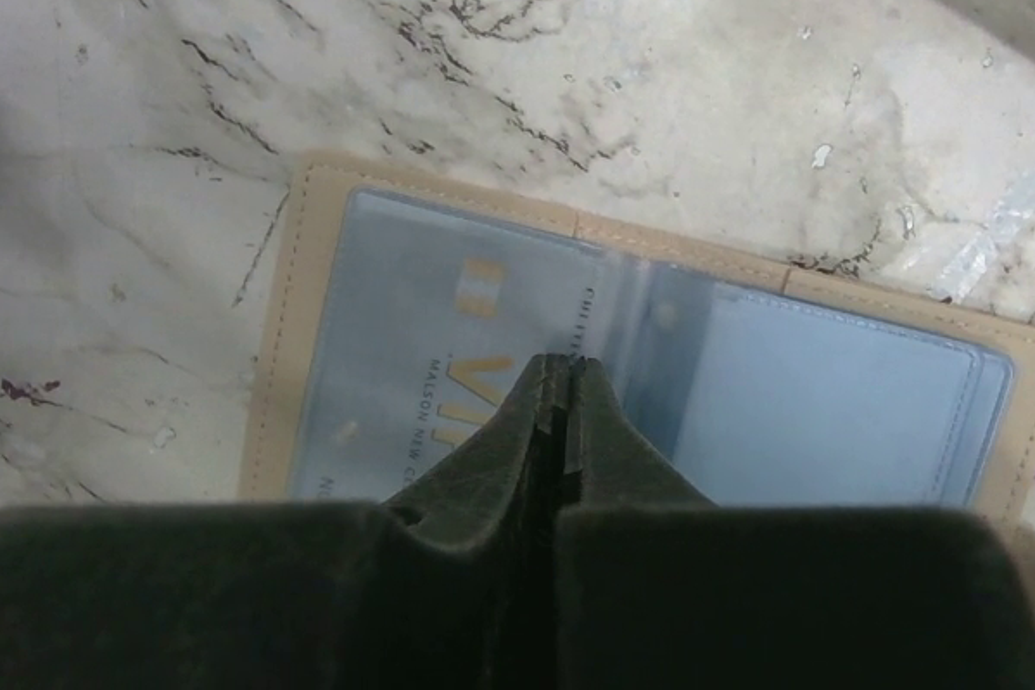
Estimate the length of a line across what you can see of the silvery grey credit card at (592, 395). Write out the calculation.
True span: about 14.0 cm
Endpoints: (319, 340), (979, 474)
Span in pixels = sqrt((979 - 319)^2 + (474 - 340)^2) = 673 px
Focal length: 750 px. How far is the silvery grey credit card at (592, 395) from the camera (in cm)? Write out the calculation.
Depth = focal length * true span / span in pixels = 750 * 14.0 / 673 = 15.6 cm
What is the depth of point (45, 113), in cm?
15.8
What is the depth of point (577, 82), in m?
0.148
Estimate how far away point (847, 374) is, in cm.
14.9
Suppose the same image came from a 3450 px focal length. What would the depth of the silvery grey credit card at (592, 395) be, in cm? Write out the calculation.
Depth = focal length * true span / span in pixels = 3450 * 14.0 / 673 = 71.8 cm
